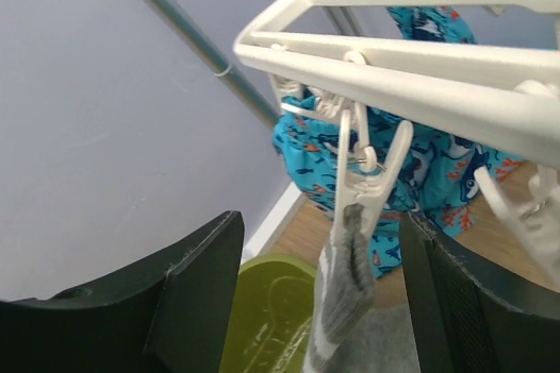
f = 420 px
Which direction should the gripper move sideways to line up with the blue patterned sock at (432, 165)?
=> Right
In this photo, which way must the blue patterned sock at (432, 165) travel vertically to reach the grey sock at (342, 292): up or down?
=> Down
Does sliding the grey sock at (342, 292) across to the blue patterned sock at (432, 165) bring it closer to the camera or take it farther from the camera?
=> Farther
